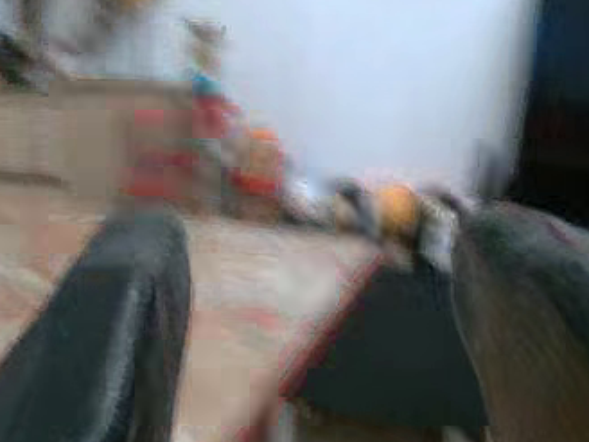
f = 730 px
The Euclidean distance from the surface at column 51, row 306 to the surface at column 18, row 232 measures 83 cm.
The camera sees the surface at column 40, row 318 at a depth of 7 cm.
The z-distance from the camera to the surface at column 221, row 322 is 57 cm.
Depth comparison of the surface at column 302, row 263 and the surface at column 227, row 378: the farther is the surface at column 302, row 263.
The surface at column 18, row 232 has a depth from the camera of 84 cm.
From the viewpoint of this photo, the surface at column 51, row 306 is 7 cm away.
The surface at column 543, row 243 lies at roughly 8 cm from the camera.
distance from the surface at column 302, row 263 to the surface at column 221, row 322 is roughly 25 cm
